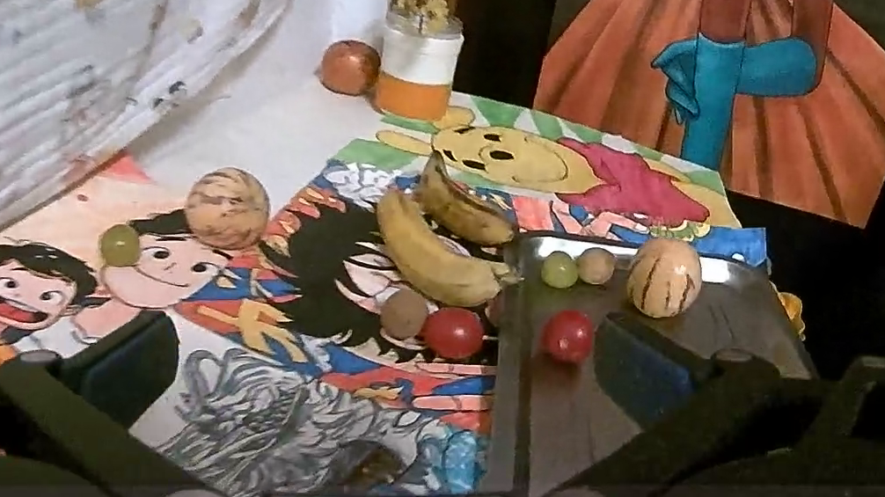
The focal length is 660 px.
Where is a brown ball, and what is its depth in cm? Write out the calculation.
Pixel: (225, 210)
Opposite edges: (188, 193), (265, 223)
Size in the image = √((265 - 188)² + (223 - 193)²) = 83 px
Actual size ≈ 5.1 cm
Depth = focal length × actual size / size in the image = 660 × 5.1 / 83 = 40.6 cm
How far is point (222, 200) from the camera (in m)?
0.385
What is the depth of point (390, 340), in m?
0.352
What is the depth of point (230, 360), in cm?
30.6
